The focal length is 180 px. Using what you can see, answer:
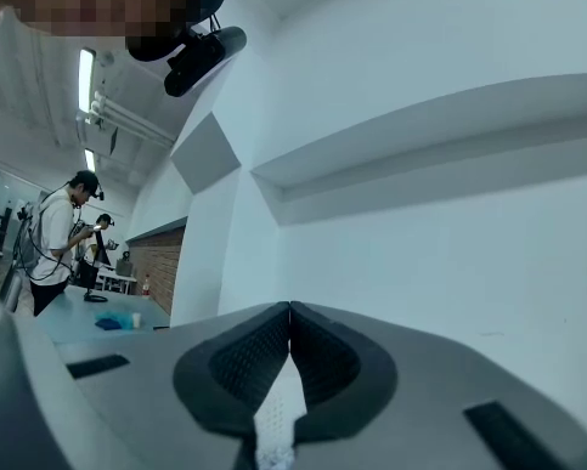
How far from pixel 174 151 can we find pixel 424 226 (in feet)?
3.001

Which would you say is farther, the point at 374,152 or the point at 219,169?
the point at 219,169

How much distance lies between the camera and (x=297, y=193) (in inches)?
24.22

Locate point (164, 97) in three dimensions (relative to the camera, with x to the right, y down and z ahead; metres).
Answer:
(-1.612, -1.671, 1.618)

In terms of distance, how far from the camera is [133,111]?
1.705m

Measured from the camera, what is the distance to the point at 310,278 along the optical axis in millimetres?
518

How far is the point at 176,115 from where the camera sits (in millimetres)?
1919

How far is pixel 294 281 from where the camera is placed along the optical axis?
54.9cm

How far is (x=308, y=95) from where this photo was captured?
0.457 metres

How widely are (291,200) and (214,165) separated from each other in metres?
0.302

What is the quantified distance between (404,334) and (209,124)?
0.654 m

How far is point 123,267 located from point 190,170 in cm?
302.6

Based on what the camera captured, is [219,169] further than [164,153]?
No

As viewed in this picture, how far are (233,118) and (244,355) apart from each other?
644 millimetres

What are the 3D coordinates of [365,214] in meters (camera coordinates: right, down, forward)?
(0.186, -0.051, 0.455)

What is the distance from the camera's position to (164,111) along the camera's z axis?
5.969 feet

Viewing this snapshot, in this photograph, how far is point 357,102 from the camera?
13.52 inches

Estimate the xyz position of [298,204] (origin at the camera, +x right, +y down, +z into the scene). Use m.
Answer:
(0.016, -0.100, 0.600)

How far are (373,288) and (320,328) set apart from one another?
14.83 inches

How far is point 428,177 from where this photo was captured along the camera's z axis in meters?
0.366

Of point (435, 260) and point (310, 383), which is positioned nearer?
point (310, 383)

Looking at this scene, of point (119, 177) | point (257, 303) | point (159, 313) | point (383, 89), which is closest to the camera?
point (383, 89)

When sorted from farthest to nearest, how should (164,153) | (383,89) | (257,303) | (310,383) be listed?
1. (164,153)
2. (257,303)
3. (383,89)
4. (310,383)
